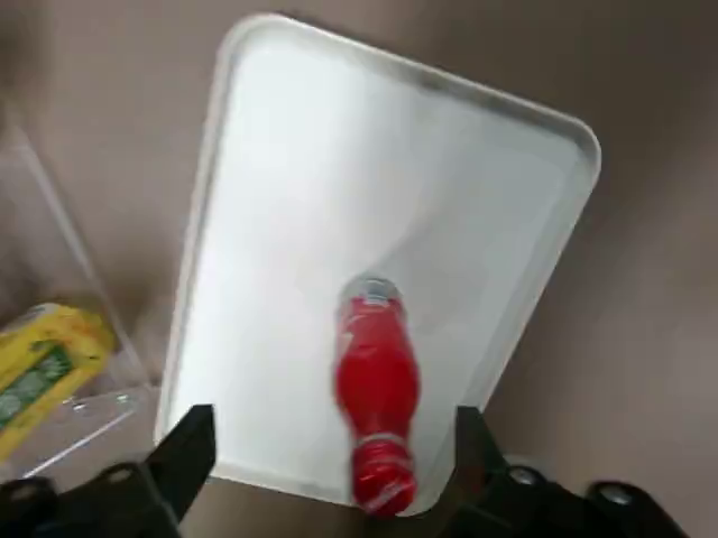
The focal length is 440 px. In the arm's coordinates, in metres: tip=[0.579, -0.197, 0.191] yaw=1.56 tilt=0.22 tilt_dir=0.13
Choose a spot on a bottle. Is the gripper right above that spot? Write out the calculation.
Bottle: pixel (377, 370)
Spot straight below the gripper: (346, 258)
Gap right in the picture ≈ 0.018 m
Gap up in the picture ≈ -0.034 m
Picture right, in the arm's axes = (cos(yaw), sin(yaw)) = (cos(1.56), sin(1.56)) = (0.011, 1.000)
Picture up, in the arm's axes = (-sin(yaw), cos(yaw)) = (-1.000, 0.011)
Move = gap right · picture right + gap up · picture up = 0.018 · (0.011, 1.000) + (-0.034) · (-1.000, 0.011) = (0.034, 0.018) m
Goal = tip + move = (0.579, -0.197) + (0.034, 0.018) = (0.613, -0.179) m
Length of the move = √(0.034² + 0.018²) = 0.038 m
Lined up (within 0.02 m)? 0.038 ≥ 0.02, so no
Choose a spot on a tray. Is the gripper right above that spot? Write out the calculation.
Tray: pixel (355, 159)
Spot straight below the gripper: (346, 258)
Gap right in the picture ≈ 0.008 m
Gap up in the picture ≈ 0.074 m
Picture right, in the arm's axes = (cos(yaw), sin(yaw)) = (cos(1.56), sin(1.56)) = (0.011, 1.000)
Picture up, in the arm's axes = (-sin(yaw), cos(yaw)) = (-1.000, 0.011)
Move = gap right · picture right + gap up · picture up = 0.008 · (0.011, 1.000) + 0.074 · (-1.000, 0.011) = (-0.074, 0.009) m
Goal = tip + move = (0.579, -0.197) + (-0.074, 0.009) = (0.505, -0.188) m
Length of the move = √((-0.074)² + 0.009²) = 0.075 m
Lined up (within 0.02 m)? 0.075 ≥ 0.02, so no
